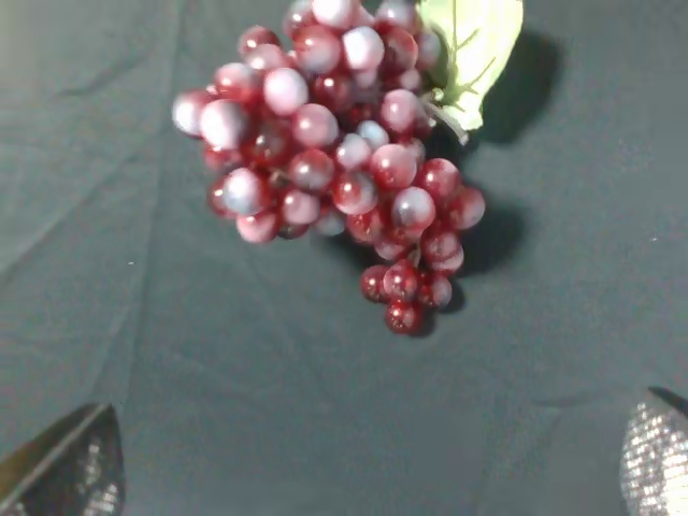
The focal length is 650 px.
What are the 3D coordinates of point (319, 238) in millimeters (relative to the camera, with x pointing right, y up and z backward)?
(-15, 11, -355)

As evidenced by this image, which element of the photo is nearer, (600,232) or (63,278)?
(600,232)

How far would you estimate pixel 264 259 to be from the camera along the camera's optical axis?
362 mm

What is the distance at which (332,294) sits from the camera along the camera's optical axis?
1.162ft

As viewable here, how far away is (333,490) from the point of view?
13.92 inches

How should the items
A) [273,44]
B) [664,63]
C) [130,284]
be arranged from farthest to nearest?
[130,284], [664,63], [273,44]

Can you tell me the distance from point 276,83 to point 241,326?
147mm

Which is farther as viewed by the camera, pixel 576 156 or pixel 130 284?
pixel 130 284

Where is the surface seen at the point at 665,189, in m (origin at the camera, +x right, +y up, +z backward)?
(0.155, 0.034, -0.322)

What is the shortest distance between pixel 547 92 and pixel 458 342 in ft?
0.441

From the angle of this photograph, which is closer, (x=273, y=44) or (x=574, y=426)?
(x=273, y=44)

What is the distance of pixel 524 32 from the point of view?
0.333 m

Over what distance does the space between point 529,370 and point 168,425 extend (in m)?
0.201

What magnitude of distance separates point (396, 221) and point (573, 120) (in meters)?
0.117

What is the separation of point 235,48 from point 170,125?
0.056 metres

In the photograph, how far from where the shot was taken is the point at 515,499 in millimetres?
334

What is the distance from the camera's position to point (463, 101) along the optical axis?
12.59 inches

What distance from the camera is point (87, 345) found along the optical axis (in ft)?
1.258

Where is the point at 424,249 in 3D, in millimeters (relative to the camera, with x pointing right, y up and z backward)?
(37, 4, -312)

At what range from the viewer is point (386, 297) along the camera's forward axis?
1.081 ft

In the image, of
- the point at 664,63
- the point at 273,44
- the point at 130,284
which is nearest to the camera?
the point at 273,44

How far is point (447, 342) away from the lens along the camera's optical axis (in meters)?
0.343

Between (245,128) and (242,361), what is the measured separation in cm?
15.0
